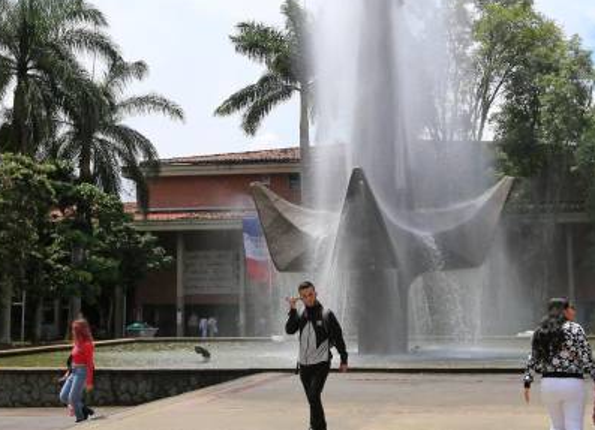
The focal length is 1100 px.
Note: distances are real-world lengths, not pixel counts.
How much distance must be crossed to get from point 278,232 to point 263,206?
67 cm

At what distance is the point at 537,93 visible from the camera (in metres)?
40.8

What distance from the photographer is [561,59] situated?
133ft

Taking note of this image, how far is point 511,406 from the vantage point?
38.5ft

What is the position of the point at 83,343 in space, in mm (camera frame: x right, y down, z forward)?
(-2443, 1468, 12992)

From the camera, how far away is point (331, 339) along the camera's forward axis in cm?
945

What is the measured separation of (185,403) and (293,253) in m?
9.67

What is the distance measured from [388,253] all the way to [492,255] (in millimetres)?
21540

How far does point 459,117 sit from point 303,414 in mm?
30606

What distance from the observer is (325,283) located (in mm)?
21714

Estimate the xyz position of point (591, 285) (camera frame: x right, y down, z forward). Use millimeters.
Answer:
(11550, 2796, 42656)

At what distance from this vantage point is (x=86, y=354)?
12884 mm

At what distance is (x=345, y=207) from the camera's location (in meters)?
20.5

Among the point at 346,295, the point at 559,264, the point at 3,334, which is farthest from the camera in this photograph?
the point at 559,264

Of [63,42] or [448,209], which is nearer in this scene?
[448,209]

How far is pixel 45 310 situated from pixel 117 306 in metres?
4.31

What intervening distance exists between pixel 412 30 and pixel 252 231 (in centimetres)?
1382

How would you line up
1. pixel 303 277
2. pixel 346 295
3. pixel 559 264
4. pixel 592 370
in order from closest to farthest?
pixel 592 370, pixel 346 295, pixel 303 277, pixel 559 264

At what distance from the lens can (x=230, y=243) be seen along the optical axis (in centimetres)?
4467

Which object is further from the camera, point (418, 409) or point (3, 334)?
point (3, 334)

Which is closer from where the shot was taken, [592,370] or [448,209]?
[592,370]

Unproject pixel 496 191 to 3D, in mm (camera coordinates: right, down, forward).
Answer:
(4248, -503, 23182)

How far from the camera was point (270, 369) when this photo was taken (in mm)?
16141
